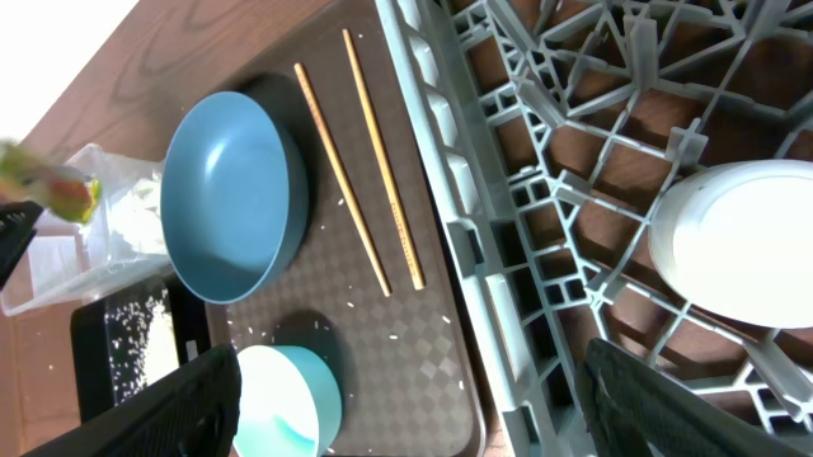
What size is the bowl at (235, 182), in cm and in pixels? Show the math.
Real size ≈ 19.6 cm
Edge pixels: (235, 93), (235, 301)
Size in the image = 301 - 93 = 208 px
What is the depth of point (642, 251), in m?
0.24
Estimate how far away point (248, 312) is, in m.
0.44
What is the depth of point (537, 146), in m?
0.27
